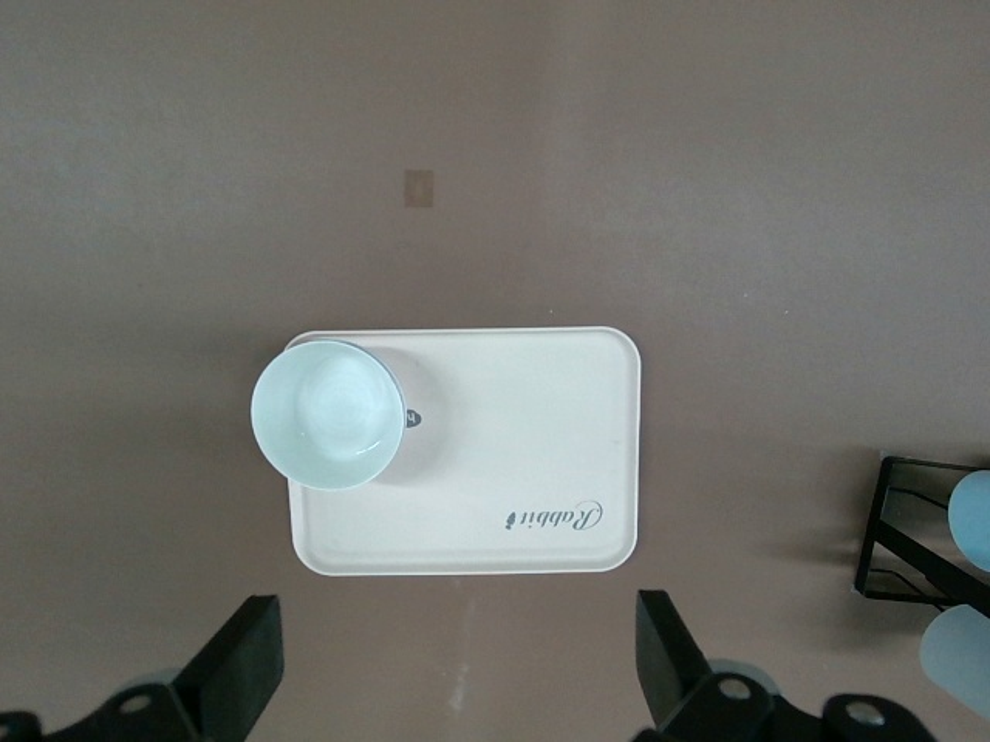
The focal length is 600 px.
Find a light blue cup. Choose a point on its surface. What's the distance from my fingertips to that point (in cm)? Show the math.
Where the fingertips would meet: at (462, 604), depth: about 16.4 cm
Light blue cup: at (328, 405), depth: about 50.4 cm
Forward = object depth - fingertip depth = 50.4 - 16.4 = 34.0 cm
Right of the fingertips: about -13.4 cm
Down from the fingertips: about -3.9 cm
Straight-line distance = sqrt(forward^2 + right^2 + down^2) = sqrt(34.0^2 + (-13.4)^2 + (-3.9)^2) = 36.8 cm
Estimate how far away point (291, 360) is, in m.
0.46
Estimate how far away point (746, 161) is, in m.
0.49
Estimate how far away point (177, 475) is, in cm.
53.2
